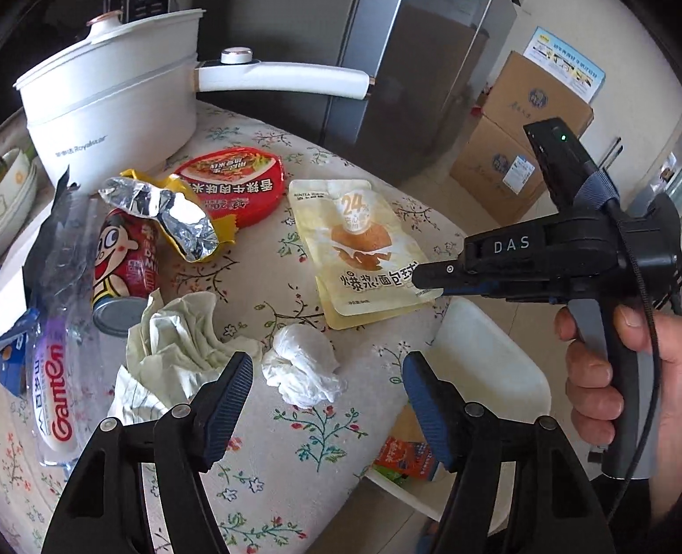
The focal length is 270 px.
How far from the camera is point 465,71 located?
1.846 feet

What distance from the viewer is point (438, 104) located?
1.926 feet

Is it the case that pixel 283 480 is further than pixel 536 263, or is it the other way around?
pixel 283 480

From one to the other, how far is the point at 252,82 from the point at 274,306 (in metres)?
0.242

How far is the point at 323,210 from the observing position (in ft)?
0.823

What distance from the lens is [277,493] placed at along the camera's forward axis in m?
0.119

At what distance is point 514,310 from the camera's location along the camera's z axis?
0.705 metres

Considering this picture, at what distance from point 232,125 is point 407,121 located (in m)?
0.377

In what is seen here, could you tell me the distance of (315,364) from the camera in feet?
0.453

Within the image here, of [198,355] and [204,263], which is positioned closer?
[198,355]

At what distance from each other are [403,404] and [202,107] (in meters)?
0.474

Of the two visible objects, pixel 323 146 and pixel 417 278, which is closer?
pixel 417 278

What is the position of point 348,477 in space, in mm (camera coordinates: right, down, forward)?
(6, 123, 134)

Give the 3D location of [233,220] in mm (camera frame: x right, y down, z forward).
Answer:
(-84, -45, 199)

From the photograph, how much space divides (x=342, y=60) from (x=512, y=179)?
0.773m

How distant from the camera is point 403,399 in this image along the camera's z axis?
6.72 inches

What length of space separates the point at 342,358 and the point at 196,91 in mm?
314

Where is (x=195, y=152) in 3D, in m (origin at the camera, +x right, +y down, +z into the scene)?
(-0.171, -0.151, 0.265)

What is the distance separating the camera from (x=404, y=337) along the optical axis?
0.645 feet

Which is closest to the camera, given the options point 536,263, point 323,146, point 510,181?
point 536,263

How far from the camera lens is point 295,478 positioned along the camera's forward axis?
127 mm

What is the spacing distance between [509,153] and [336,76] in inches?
31.88

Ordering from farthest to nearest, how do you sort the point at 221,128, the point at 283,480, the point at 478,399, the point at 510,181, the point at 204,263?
1. the point at 510,181
2. the point at 478,399
3. the point at 221,128
4. the point at 204,263
5. the point at 283,480
